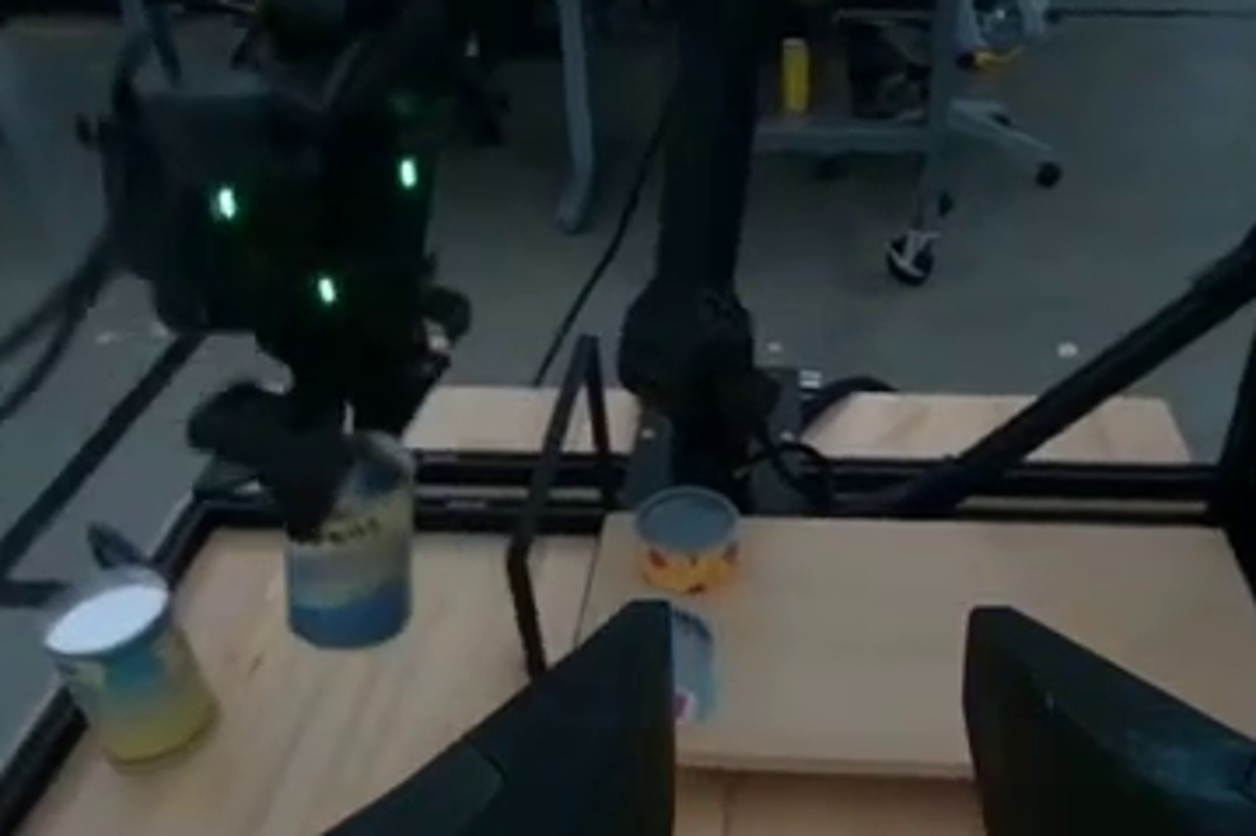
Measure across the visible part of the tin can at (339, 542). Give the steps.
Actual span ≈ 5.9 cm
Edge pixels: (292, 542), (411, 542)
Apparent span = 411 - 292 = 119 px
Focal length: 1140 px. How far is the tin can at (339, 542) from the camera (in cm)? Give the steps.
Depth = focal length · actual span / apparent span = 1140 · 5.9 / 119 = 56.5 cm
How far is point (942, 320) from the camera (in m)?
2.685
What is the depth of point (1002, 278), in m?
2.833
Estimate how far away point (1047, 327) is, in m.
2.645
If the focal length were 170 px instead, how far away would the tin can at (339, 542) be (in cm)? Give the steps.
Depth = focal length · actual span / apparent span = 170 · 5.9 / 119 = 8.4 cm
